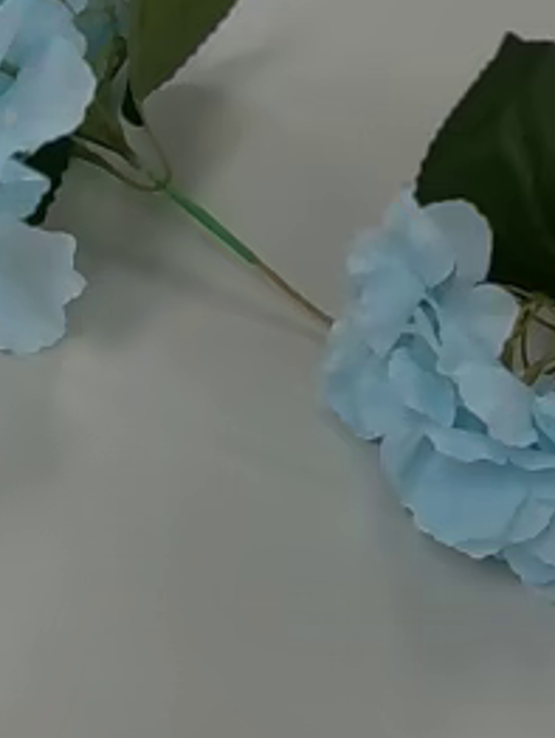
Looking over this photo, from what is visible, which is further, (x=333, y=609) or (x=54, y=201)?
(x=54, y=201)

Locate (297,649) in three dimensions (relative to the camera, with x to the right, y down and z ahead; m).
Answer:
(0.006, 0.089, 0.348)

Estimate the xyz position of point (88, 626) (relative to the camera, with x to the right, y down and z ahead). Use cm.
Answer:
(-5.6, 7.7, 33.7)

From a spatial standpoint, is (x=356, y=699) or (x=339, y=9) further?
(x=339, y=9)

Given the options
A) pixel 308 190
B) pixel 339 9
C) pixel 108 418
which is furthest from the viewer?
pixel 339 9

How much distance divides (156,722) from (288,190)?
0.22 metres

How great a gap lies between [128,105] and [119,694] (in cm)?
21.1

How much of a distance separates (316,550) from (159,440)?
64 mm

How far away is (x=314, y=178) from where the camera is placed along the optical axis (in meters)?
0.46

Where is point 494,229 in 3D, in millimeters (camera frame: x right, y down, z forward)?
(75, -48, 377)

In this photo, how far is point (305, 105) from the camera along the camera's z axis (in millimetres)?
482

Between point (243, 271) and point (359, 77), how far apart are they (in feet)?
0.43

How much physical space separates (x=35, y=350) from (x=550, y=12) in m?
0.34

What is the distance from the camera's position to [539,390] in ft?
1.14

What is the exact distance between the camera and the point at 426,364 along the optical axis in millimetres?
366

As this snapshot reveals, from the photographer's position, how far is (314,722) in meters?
0.34

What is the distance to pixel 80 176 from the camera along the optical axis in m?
0.43

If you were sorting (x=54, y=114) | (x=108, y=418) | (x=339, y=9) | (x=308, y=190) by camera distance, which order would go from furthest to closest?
1. (x=339, y=9)
2. (x=308, y=190)
3. (x=108, y=418)
4. (x=54, y=114)

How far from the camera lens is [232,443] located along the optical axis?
15.05 inches

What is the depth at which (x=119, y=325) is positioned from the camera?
39.7cm

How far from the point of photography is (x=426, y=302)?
377 mm

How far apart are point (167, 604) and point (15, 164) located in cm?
13.9

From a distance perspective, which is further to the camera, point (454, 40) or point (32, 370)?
point (454, 40)
